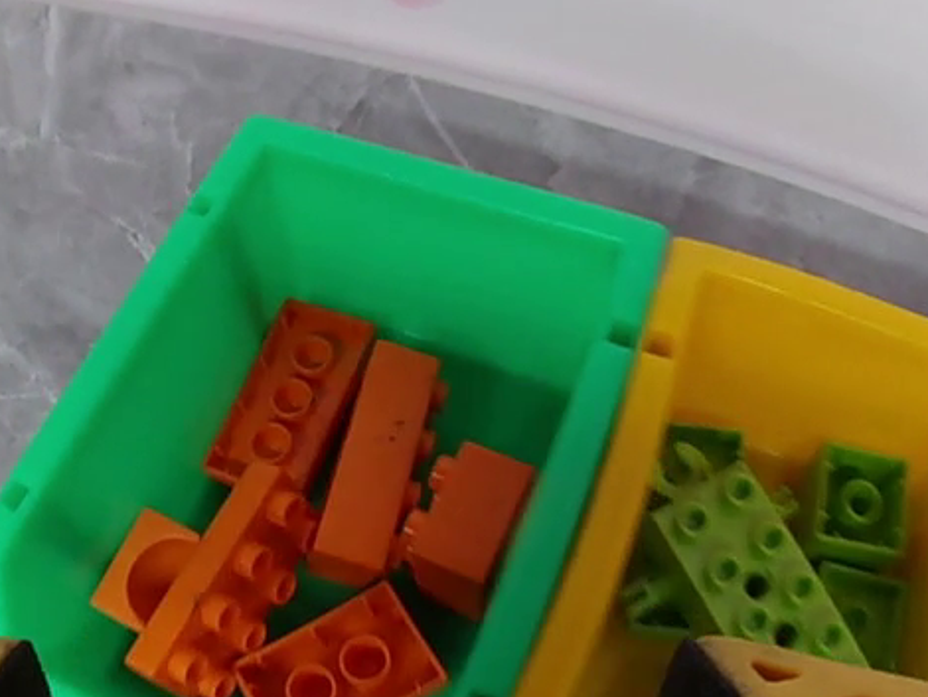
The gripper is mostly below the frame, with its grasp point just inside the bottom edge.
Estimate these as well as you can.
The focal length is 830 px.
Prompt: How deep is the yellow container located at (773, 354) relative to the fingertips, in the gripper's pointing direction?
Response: 11.0 centimetres more.

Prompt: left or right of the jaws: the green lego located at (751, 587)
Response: The answer is right.

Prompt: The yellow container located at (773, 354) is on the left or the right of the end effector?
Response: Confirmed: right.

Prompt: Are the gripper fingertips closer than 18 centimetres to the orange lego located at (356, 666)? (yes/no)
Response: yes

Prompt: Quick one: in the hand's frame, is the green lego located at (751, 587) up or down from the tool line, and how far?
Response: Shift 7.2 centimetres down.

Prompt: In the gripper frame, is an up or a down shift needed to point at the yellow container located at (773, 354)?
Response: Shift down.

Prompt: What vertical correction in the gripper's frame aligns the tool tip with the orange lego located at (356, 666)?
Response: Shift 9.2 centimetres down.

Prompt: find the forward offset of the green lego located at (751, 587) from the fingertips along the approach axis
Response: 7.1 centimetres or so.

